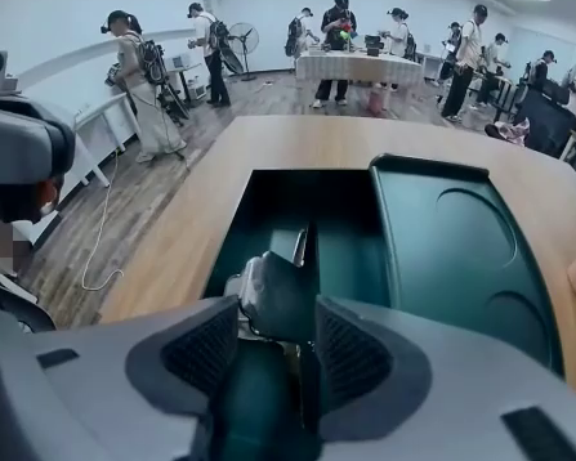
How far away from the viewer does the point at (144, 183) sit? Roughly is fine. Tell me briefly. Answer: Approximately 153 centimetres.
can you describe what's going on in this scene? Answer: a gripper with dark textured pads is held over an open dark green case on a wooden table, with a shiny metallic-looking item between the pads. behind it is a bright room with a wood-look floor, where several people, some wearing backpacks, are standing around tables.
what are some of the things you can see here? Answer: wooden table, green case, standing fan, people, gripper jaws
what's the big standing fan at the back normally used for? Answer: moving air to cool people
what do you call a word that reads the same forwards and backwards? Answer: it's called a palindrome, like 'level'.
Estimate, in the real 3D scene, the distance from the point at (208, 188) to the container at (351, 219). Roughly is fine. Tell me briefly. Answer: Somewhere around 20 centimetres.
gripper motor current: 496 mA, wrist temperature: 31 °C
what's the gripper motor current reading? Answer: 496 mA
